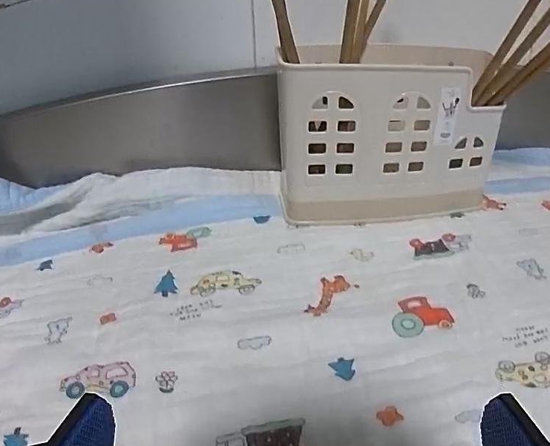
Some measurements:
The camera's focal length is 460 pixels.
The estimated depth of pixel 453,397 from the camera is 238 millimeters.
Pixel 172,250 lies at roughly 370 millimeters from the camera.
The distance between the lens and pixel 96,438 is 93 millimeters.
